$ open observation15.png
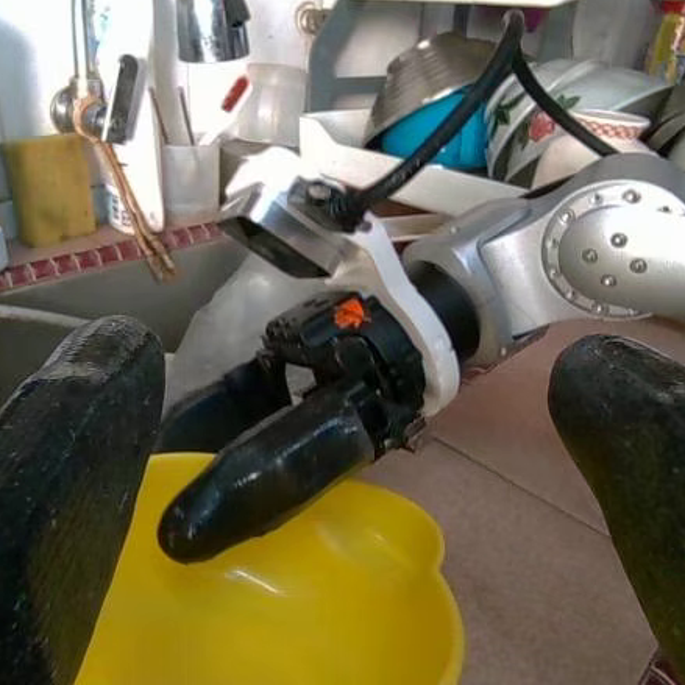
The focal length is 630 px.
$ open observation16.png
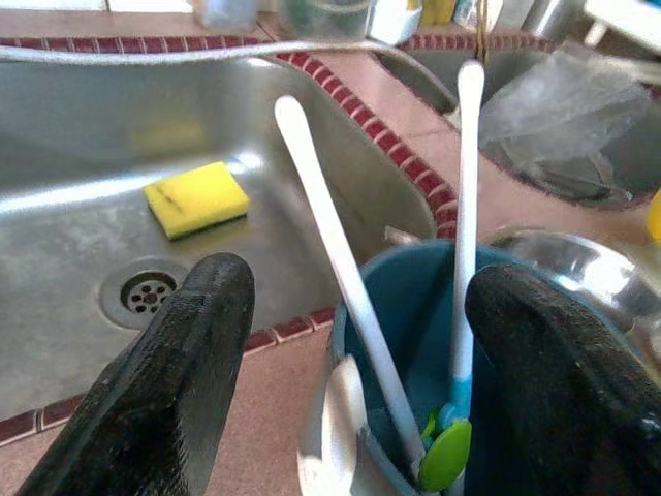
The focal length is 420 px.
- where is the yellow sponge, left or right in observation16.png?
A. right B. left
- B
